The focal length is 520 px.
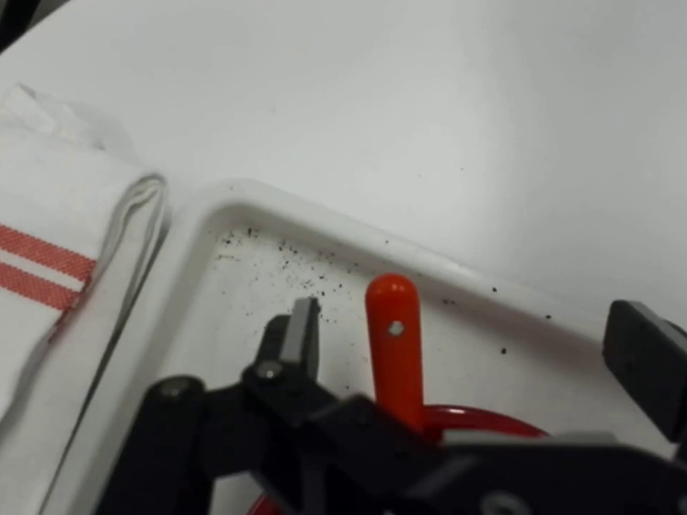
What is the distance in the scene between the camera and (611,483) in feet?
0.287

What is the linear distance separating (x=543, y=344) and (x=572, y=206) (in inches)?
2.87

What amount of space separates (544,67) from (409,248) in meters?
0.134

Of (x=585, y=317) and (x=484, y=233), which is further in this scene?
(x=484, y=233)

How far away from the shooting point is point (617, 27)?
0.280 metres

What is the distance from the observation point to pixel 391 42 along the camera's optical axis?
0.288 meters

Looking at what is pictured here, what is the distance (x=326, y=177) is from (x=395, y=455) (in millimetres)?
204

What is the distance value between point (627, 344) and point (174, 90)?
0.254m

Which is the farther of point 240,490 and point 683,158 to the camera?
point 683,158

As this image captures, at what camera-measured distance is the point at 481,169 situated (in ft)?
0.884

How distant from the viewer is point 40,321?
0.206 meters

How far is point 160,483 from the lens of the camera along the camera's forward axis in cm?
8.5

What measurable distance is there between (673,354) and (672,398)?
0.036ft

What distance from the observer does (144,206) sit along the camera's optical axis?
0.771ft

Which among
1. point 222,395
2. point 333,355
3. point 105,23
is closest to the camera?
point 222,395

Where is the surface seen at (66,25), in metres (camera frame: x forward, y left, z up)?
(0.304, 0.157, 0.132)

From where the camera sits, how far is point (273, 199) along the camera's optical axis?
0.239 metres

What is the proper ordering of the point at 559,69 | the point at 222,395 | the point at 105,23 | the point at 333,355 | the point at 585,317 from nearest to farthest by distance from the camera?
the point at 222,395
the point at 585,317
the point at 333,355
the point at 559,69
the point at 105,23

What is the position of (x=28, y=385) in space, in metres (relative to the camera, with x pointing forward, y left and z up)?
(0.209, 0.123, -0.050)

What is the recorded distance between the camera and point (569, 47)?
280 millimetres

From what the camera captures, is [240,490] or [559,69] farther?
[559,69]

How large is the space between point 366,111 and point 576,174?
0.114 metres

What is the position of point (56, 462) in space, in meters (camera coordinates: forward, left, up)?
(0.210, 0.113, -0.081)
